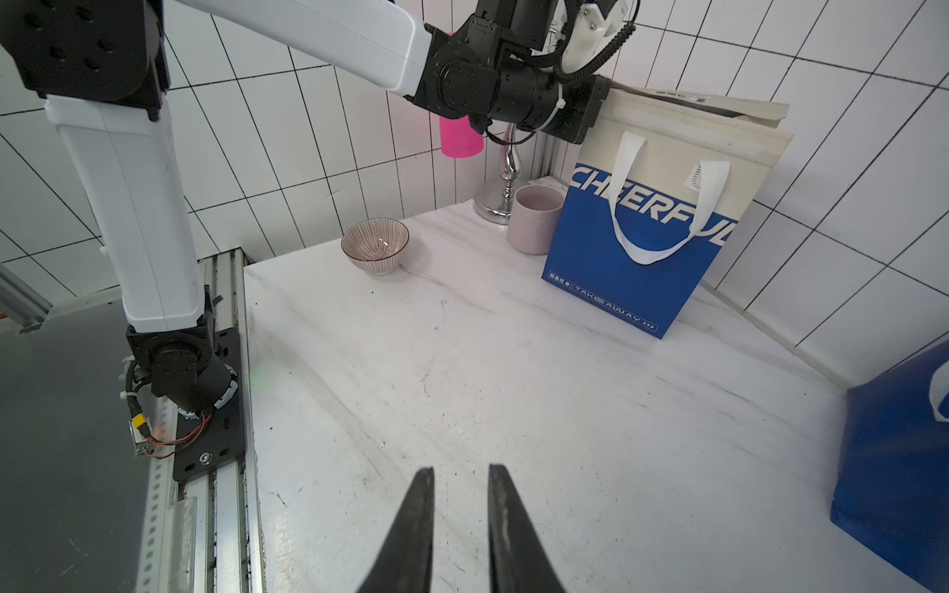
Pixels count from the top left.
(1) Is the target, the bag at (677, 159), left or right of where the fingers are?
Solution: Right, as far as I can tell.
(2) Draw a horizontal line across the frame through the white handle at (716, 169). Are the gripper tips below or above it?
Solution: The gripper tips appear below the white handle at (716, 169) in the frame.
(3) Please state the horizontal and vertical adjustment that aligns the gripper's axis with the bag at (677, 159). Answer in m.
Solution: To center the bag at (677, 159) on the tool axis, the gripper moves 0.249 meters to the right and 0.049 meters up.
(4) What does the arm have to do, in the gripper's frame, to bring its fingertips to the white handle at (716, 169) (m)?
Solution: The gripper should go 0.274 meters to the right, 0.043 meters up and 0.317 meters forward.
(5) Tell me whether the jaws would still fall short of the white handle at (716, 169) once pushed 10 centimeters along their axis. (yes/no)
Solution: Yes
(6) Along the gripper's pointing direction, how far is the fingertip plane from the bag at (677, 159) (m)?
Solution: Roughly 0.351 meters ahead of the tips.
